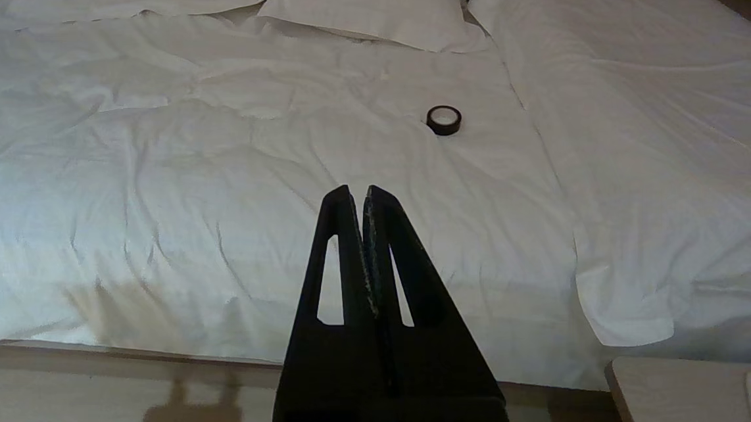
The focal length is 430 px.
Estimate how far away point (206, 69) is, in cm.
79.8
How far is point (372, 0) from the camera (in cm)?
85.3
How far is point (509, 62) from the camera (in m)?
0.792
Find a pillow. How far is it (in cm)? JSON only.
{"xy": [398, 9], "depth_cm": 85.9}
